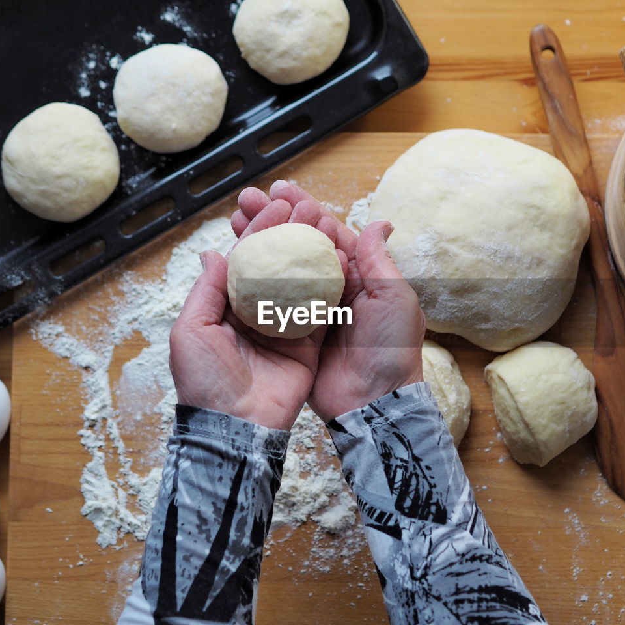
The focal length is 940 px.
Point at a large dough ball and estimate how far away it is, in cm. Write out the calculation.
Location: (485, 234)
Edges: (423, 138), (545, 330)
Span in the image = √((545 - 423)² + (330 - 138)²) = 227 px
Real span ≈ 15.0 cm
Depth = focal length · real span / span in the image = 940 · 15.0 / 227 = 62.1 cm
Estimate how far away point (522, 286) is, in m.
0.618
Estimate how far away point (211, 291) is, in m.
0.551
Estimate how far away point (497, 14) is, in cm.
68.4
